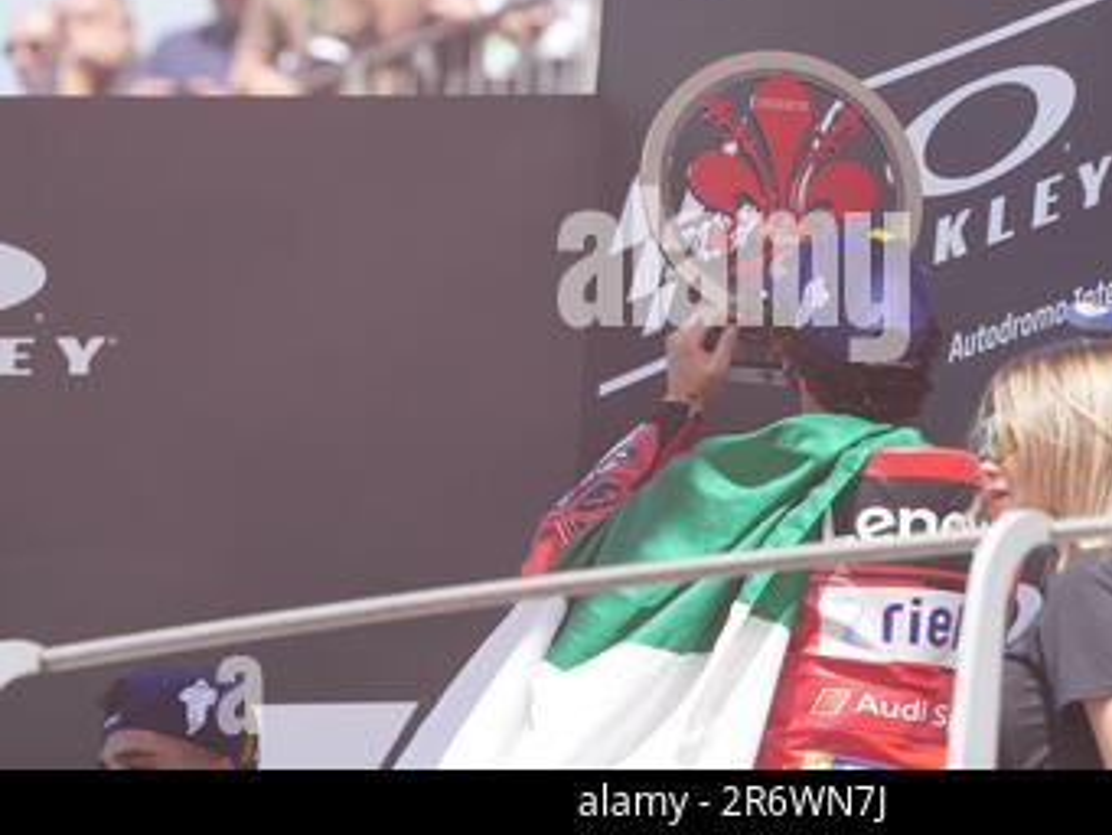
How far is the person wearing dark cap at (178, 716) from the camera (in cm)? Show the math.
Edges: (100, 721), (255, 720)
True size ≈ 23.3 cm
Size in the image = √((255 - 100)² + (721 - 720)²) = 155 px
Focal length ≈ 6710 px
Depth = focal length × true size / size in the image = 6710 × 23.3 / 155 = 1008.7 cm
